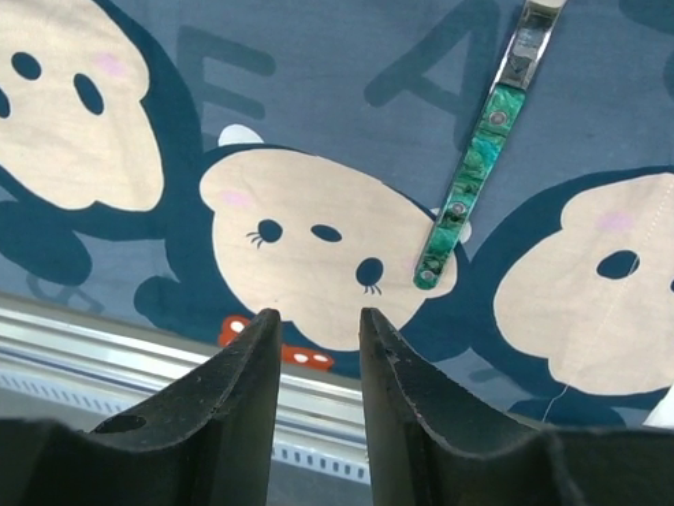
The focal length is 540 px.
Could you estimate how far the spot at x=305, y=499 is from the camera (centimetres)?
Around 50.2 cm.
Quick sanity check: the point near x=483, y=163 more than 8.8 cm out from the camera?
Yes
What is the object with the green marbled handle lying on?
It is lying on the blue cloth with cartoon faces.
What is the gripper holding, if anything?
Nothing; its fingers are open and empty.
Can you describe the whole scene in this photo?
A dark gripper with two open fingers points at a blue cloth printed with cartoon animal faces and faint letters. A slim object with a green marbled handle and a shiny metal part lies on the cloth. A pale metallic rail or edge runs along the lower left.
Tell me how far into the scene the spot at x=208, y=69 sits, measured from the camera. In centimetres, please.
I'd estimate 22.2 cm.
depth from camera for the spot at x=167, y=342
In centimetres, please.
Close to 38.8 cm.
